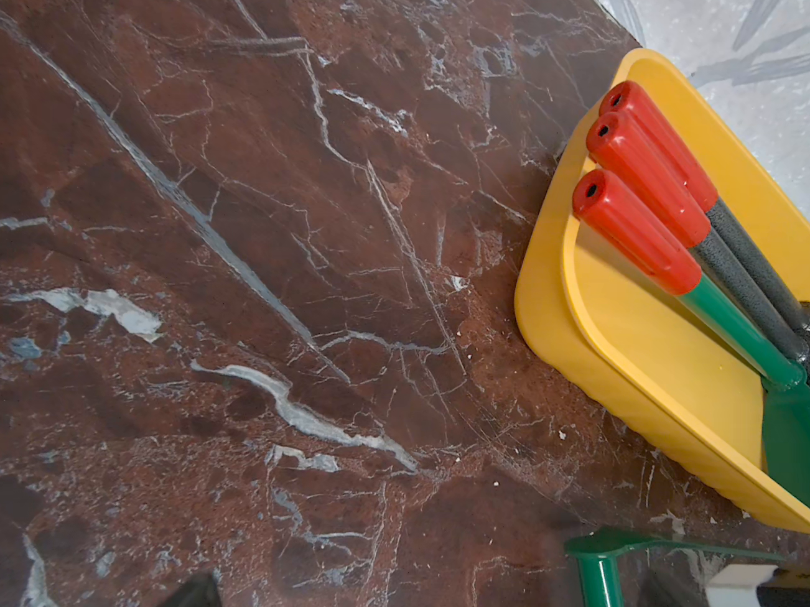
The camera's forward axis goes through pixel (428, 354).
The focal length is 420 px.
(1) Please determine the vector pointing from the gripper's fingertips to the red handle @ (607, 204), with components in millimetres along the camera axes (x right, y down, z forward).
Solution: 91, -123, 119
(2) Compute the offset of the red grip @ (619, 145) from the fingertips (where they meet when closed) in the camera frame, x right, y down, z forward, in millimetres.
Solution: 106, -160, 136
